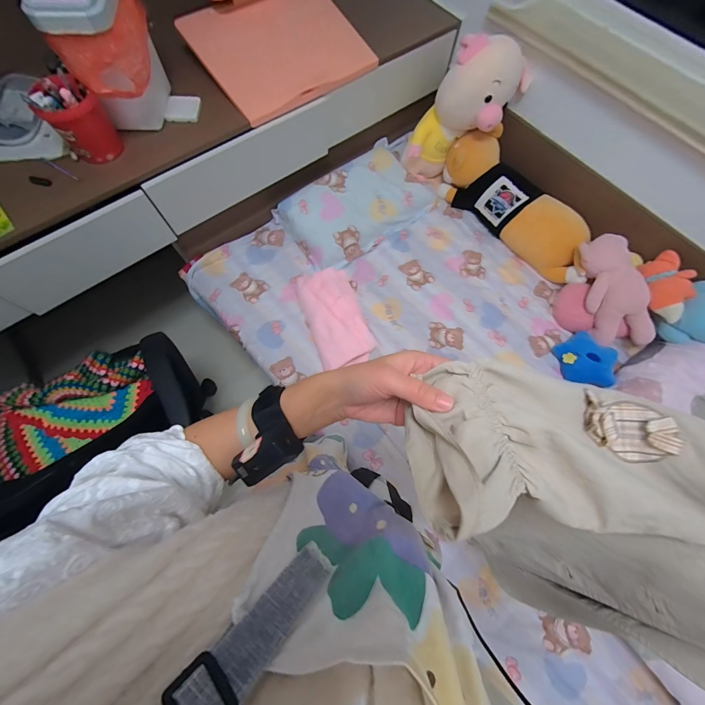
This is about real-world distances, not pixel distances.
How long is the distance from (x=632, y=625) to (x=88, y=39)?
1.303 metres

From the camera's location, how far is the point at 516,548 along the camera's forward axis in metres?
0.434

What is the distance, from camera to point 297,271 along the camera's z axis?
109.3cm

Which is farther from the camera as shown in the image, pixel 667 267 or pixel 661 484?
pixel 667 267

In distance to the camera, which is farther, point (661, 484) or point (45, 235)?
point (45, 235)

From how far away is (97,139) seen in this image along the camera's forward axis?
2.387ft

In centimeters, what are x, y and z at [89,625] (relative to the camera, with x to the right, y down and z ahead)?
(-12.5, 13.0, 14.5)

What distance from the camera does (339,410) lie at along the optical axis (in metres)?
0.290

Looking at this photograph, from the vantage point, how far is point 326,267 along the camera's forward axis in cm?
108.7

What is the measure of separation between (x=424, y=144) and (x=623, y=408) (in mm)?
1142

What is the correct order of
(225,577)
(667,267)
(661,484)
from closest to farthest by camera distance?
(225,577) → (661,484) → (667,267)

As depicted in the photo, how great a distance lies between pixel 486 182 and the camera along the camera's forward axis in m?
1.135

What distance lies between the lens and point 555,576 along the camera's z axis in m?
0.409

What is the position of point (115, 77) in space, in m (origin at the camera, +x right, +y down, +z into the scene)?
(-0.536, -0.623, 0.692)

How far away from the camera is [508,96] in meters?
0.982

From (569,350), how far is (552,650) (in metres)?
0.797

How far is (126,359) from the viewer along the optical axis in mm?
833

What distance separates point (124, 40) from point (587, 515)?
112.5 cm

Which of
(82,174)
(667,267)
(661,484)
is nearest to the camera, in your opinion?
(661,484)

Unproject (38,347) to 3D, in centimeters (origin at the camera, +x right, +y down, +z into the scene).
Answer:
(-107.8, -1.7, 104.9)

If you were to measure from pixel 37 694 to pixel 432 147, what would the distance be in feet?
4.598

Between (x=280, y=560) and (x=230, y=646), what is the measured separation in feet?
0.185

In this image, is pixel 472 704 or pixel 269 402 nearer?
pixel 472 704
